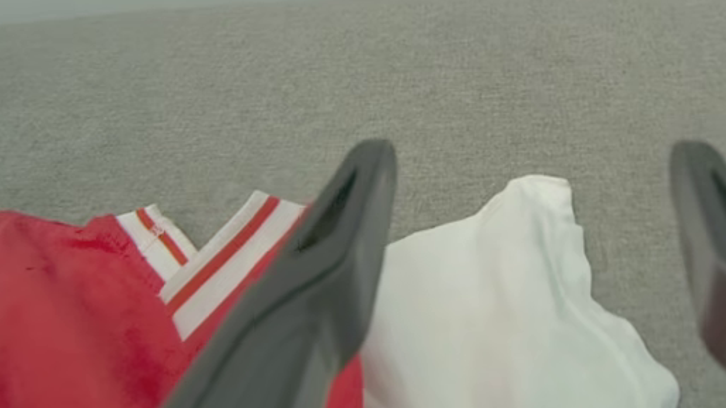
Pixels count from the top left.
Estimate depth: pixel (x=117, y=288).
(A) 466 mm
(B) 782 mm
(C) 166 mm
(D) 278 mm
D

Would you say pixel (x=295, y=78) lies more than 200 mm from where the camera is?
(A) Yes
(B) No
A

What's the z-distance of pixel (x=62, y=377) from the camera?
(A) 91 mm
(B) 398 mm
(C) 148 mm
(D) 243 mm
D

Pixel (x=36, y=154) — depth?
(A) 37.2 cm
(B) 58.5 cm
A

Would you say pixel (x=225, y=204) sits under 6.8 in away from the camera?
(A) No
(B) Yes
A

